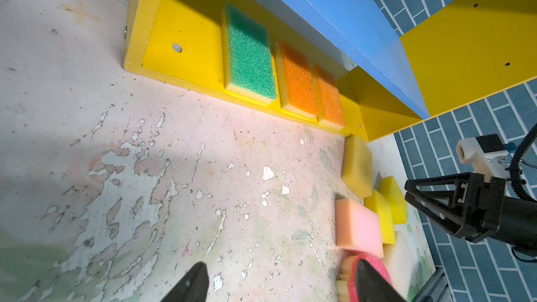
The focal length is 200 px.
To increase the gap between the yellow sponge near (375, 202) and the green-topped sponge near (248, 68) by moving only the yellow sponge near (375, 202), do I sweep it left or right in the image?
Right.

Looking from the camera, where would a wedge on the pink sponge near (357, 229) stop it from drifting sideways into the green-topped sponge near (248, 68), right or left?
Left.

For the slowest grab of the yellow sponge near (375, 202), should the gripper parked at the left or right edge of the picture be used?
Left.

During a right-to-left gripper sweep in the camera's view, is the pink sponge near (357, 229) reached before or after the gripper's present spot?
Before.

